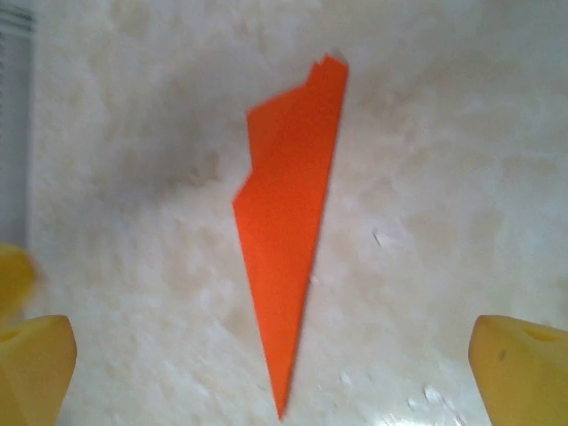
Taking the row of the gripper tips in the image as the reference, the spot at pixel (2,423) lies below it.
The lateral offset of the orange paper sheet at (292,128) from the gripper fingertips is 14 millimetres to the right.
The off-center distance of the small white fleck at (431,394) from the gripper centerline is 73 millimetres to the right.
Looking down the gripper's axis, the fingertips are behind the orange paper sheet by 173 millimetres.
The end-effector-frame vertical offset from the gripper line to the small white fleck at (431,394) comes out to 93 millimetres down.
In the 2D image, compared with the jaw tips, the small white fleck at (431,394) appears lower.
